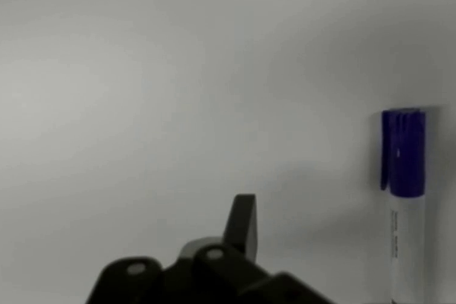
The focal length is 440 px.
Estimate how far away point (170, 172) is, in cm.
22.9
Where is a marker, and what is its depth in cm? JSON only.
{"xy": [403, 121], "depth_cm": 19.2}
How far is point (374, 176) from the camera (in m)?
0.212
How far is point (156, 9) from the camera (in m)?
0.205
